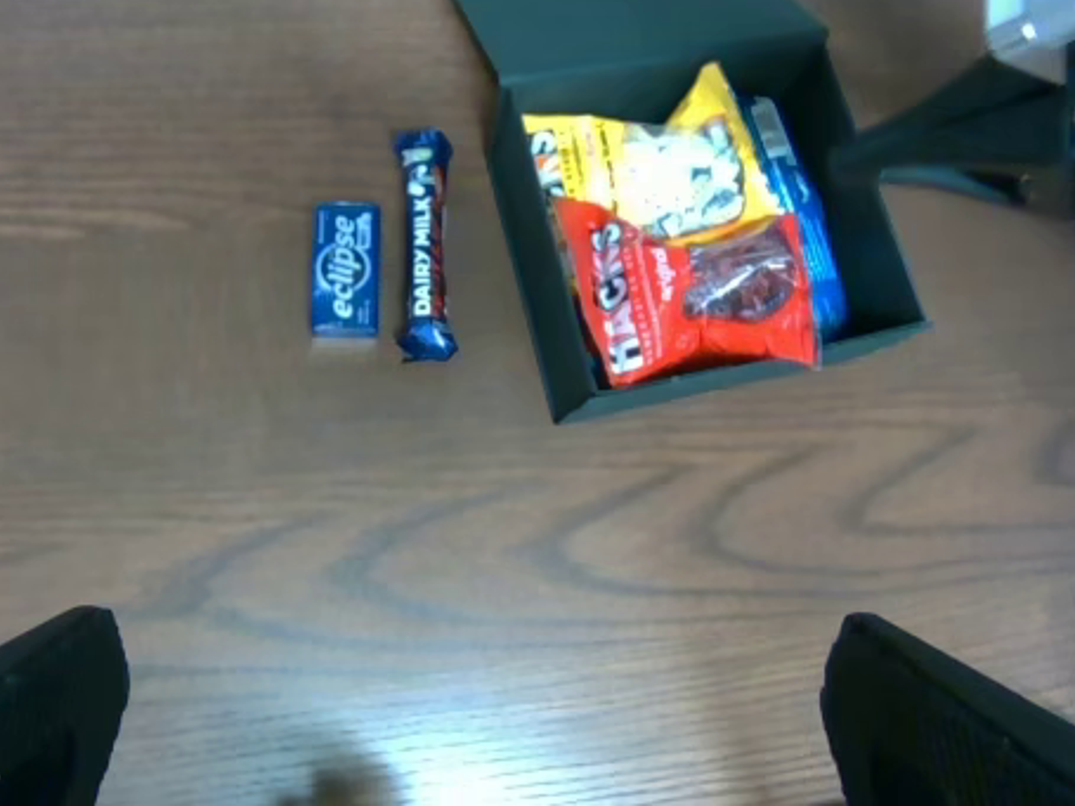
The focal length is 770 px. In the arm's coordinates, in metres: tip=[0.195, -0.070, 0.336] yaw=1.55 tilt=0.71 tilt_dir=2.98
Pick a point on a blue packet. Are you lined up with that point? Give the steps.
Blue packet: at (346, 247)
Spot straight below the gripper: (393, 591)
Error right in the image ≈ -0.034 m
Error up in the image ≈ 0.195 m
Image right, in the arm's axes = (cos(yaw), sin(yaw)) = (cos(1.55), sin(1.55)) = (0.021, 1.000)
Image up, in the arm's axes = (-sin(yaw), cos(yaw)) = (-1.000, 0.021)
Move = error right · image right + error up · image up = -0.034 · (0.021, 1.000) + 0.195 · (-1.000, 0.021) = (-0.196, -0.030) m
Target = tip + move = (0.195, -0.070) + (-0.196, -0.030) = (-0.001, -0.100) m
Distance to move = √((-0.196)² + (-0.030)²) = 0.198 m
Lined up (within 0.02 m)? 0.198 ≥ 0.02, so no
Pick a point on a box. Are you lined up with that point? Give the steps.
Box: at (601, 27)
Spot straight below the gripper: (393, 591)
Error right in the image ≈ 0.111 m
Error up in the image ≈ 0.324 m
Image right, in the arm's axes = (cos(yaw), sin(yaw)) = (cos(1.55), sin(1.55)) = (0.021, 1.000)
Image up, in the arm's axes = (-sin(yaw), cos(yaw)) = (-1.000, 0.021)
Move = error right · image right + error up · image up = 0.111 · (0.021, 1.000) + 0.324 · (-1.000, 0.021) = (-0.322, 0.118) m
Target = tip + move = (0.195, -0.070) + (-0.322, 0.118) = (-0.127, 0.048) m
Distance to move = √((-0.322)² + 0.118²) = 0.343 m
Lined up (within 0.02 m)? 0.343 ≥ 0.02, so no
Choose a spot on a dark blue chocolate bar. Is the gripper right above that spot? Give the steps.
Dark blue chocolate bar: at (424, 147)
Spot straight below the gripper: (393, 591)
Error right in the image ≈ 0.011 m
Error up in the image ≈ 0.260 m
Image right, in the arm's axes = (cos(yaw), sin(yaw)) = (cos(1.55), sin(1.55)) = (0.021, 1.000)
Image up, in the arm's axes = (-sin(yaw), cos(yaw)) = (-1.000, 0.021)
Move = error right · image right + error up · image up = 0.011 · (0.021, 1.000) + 0.260 · (-1.000, 0.021) = (-0.260, 0.016) m
Target = tip + move = (0.195, -0.070) + (-0.260, 0.016) = (-0.065, -0.054) m
Distance to move = √((-0.260)² + 0.016²) = 0.260 m
Lined up (within 0.02 m)? 0.260 ≥ 0.02, so no
